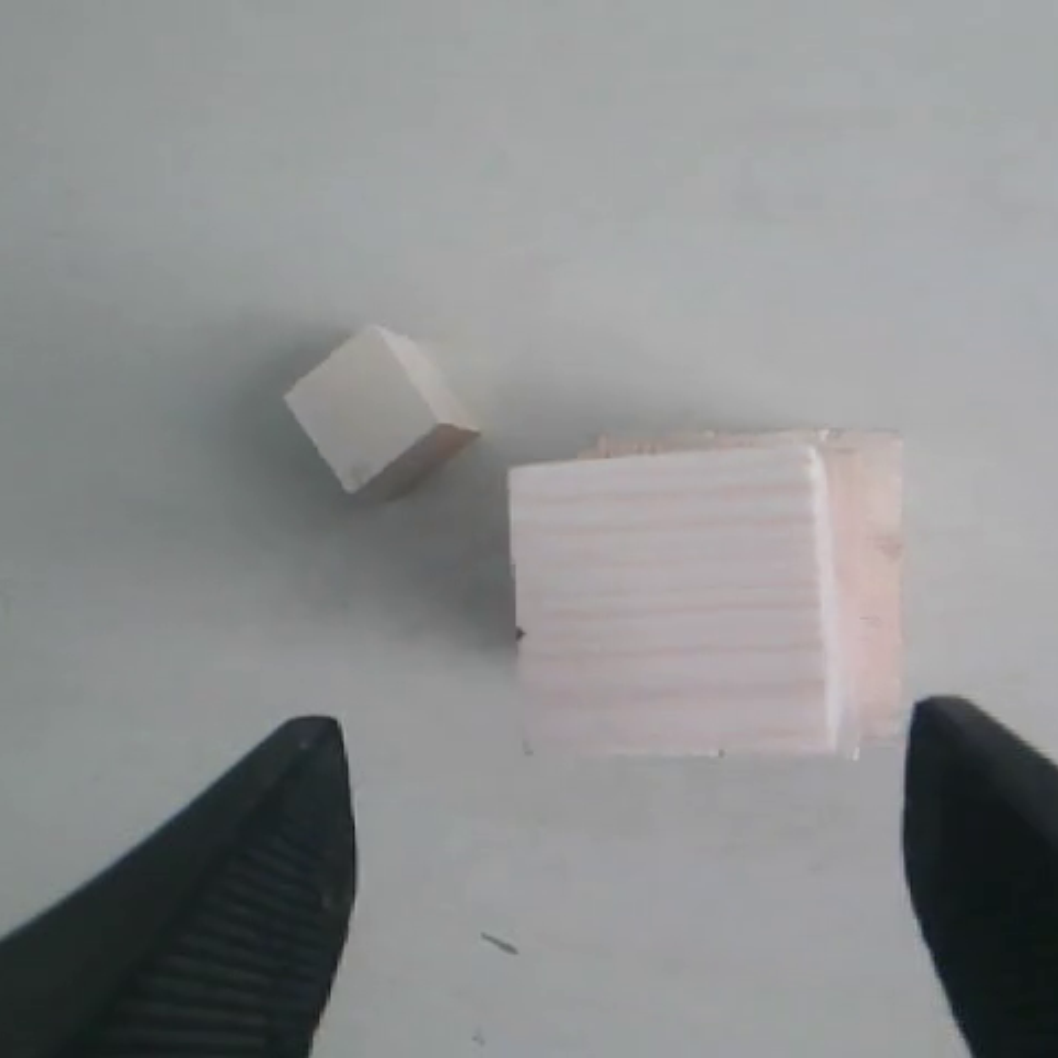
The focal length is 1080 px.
Is the smallest cube at pixel x=382, y=408 more than 7 centimetres wide, edge to edge?
no
What's the z-distance of the smallest cube at pixel x=382, y=408 from the camera?
The camera is 35.0 centimetres from the smallest cube at pixel x=382, y=408.
